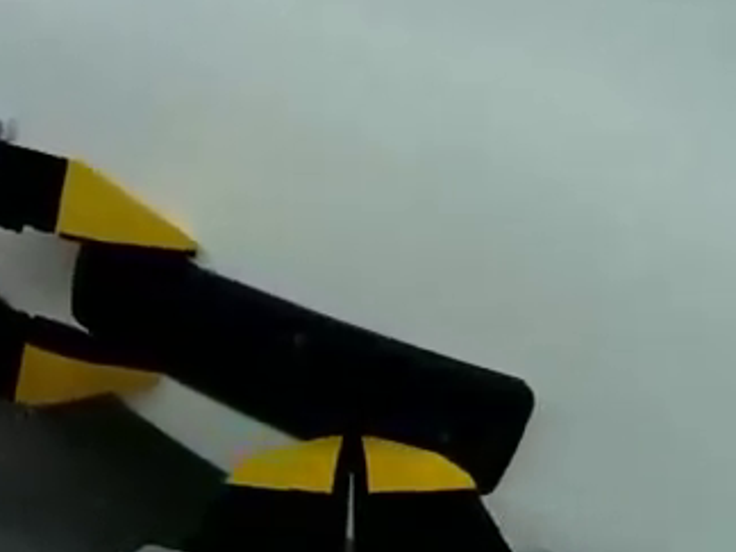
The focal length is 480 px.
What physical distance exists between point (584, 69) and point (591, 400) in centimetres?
10.5

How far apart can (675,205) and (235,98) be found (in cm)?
15.2

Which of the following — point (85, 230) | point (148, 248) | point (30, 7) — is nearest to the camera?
point (85, 230)

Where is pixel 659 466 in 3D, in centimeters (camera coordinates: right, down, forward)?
(9.6, 6.7, 13.0)

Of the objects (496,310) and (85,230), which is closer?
(85,230)

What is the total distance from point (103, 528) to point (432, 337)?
0.15 meters

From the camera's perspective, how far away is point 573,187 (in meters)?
0.14

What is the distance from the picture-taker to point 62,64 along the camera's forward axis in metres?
0.17

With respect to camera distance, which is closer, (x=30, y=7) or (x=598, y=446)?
(x=598, y=446)

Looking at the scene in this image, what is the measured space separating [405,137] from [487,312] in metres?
0.06

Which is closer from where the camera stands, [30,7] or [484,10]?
[484,10]

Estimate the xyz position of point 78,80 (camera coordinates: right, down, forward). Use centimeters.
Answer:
(-12.4, -8.0, 16.5)

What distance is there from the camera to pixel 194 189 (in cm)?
15.5

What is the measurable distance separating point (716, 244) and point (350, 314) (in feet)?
0.40

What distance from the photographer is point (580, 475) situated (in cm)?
13.4

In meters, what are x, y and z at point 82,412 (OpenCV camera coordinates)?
(-0.109, 0.057, 0.158)

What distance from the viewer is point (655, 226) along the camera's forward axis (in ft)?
0.43

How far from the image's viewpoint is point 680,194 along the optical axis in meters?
0.13

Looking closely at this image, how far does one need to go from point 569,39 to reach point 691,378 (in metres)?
0.12

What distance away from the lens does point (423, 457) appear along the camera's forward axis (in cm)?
9.7

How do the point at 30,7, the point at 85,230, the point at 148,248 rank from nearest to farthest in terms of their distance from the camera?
the point at 85,230
the point at 148,248
the point at 30,7

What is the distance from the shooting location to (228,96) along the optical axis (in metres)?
0.15

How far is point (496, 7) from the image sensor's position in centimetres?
13.8
